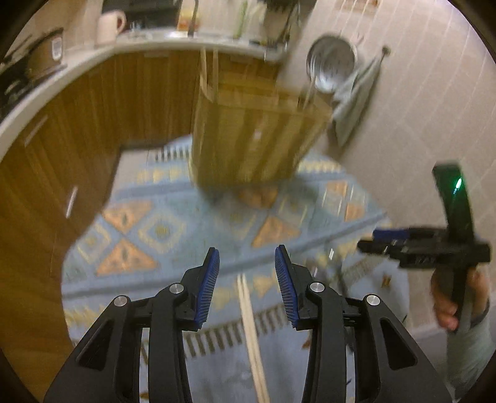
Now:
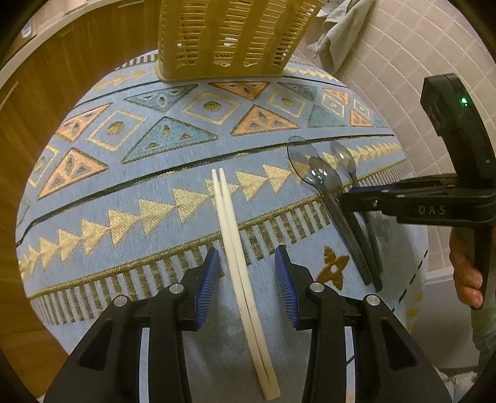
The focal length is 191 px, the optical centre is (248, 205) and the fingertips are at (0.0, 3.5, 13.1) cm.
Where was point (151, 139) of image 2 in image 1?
[192, 247]
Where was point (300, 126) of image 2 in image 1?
[302, 231]
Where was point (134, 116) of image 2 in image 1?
[176, 222]
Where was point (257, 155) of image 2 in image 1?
[268, 263]
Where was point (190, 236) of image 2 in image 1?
[221, 319]
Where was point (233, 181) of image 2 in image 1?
[251, 283]
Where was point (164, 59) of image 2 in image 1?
[199, 167]
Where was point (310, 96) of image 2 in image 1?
[312, 199]
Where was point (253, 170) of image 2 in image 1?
[265, 275]
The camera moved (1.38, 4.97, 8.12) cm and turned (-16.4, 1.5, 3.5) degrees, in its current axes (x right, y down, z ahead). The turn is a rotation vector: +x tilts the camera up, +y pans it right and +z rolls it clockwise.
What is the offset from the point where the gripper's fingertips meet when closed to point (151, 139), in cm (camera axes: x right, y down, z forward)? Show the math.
Match in image 1: (192, 247)
Lens distortion: too large to triangulate
Estimated depth ≈ 14.7 cm
Right of the camera ≈ -8.6 cm
Down from the camera ≈ -5.8 cm
From the fingertips = (right, down, depth) − fingertips = (-8.6, -5.8, 14.7) − (0.0, 3.5, 13.1) = (-8.6, -9.3, 1.6) cm
If I closed now, would that point be between the fingertips? no
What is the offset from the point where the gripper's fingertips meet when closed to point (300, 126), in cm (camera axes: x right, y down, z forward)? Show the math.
Match in image 1: (302, 231)
Lens distortion: too large to triangulate
Estimated depth ≈ 20.9 cm
Right of the camera ≈ 6.3 cm
Down from the camera ≈ -9.5 cm
From the fingertips = (right, down, depth) − fingertips = (6.3, -9.5, 20.9) − (0.0, 3.5, 13.1) = (6.3, -13.0, 7.8) cm
If I closed now, would that point be between the fingertips? no
